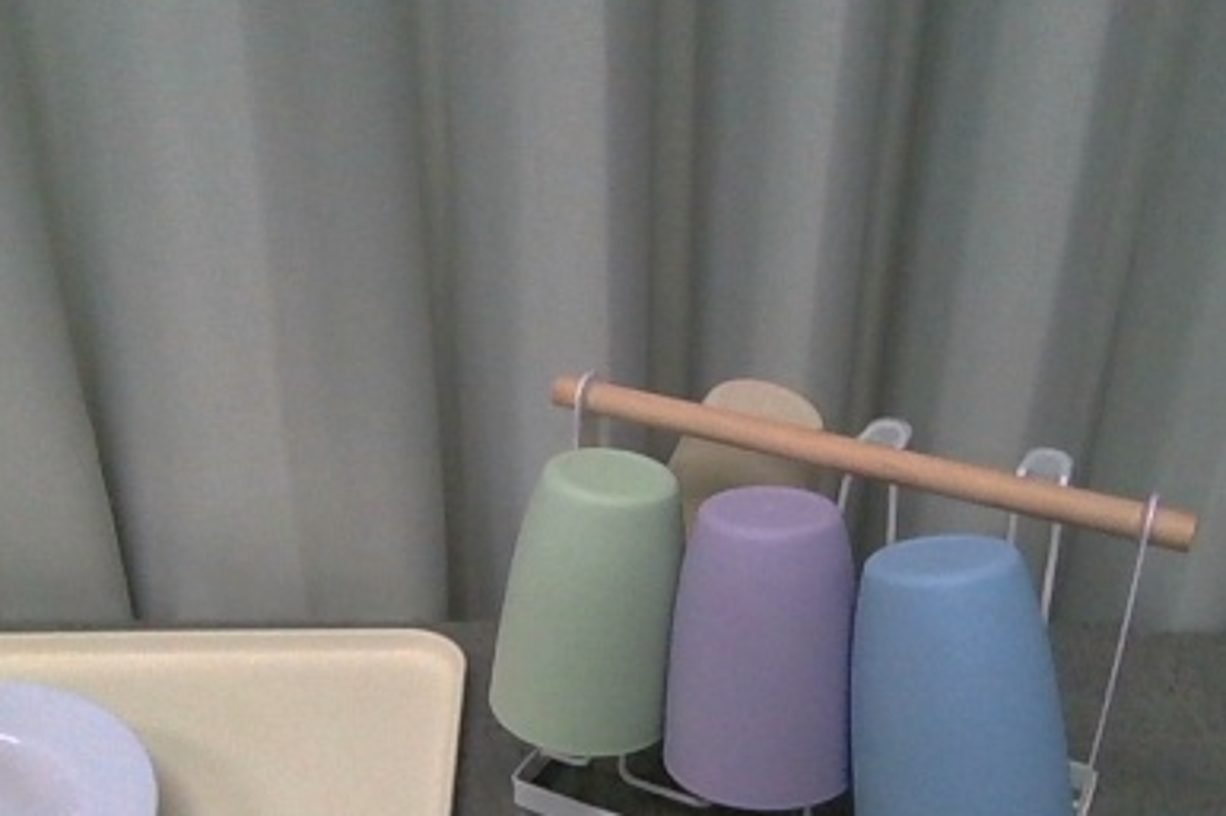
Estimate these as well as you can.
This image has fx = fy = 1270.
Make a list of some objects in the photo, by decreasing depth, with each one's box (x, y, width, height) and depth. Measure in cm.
green cup: [489, 448, 194, 311], 49.0 cm
purple cup: [664, 486, 190, 324], 44.8 cm

